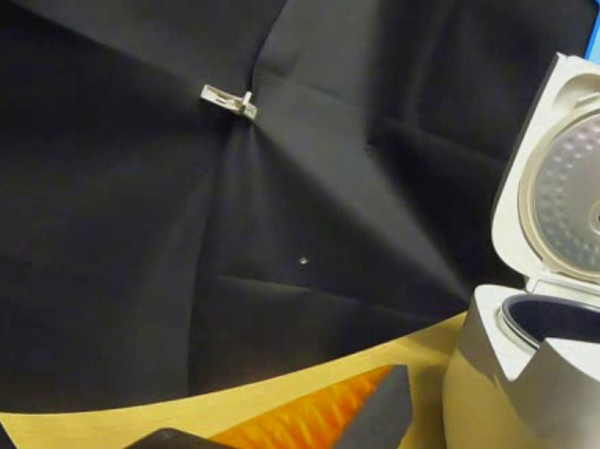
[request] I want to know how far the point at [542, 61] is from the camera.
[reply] It's 0.521 m away.
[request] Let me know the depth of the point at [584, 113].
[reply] I'd estimate 0.336 m.
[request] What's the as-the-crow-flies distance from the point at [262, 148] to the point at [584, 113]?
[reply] I'd say 0.502 m.
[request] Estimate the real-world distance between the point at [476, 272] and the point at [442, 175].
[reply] Looks like 0.201 m.
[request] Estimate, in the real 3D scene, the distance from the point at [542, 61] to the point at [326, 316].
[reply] Somewhere around 0.607 m.
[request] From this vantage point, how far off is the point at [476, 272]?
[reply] That's 0.706 m.
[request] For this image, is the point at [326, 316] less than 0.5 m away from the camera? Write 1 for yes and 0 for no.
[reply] 0
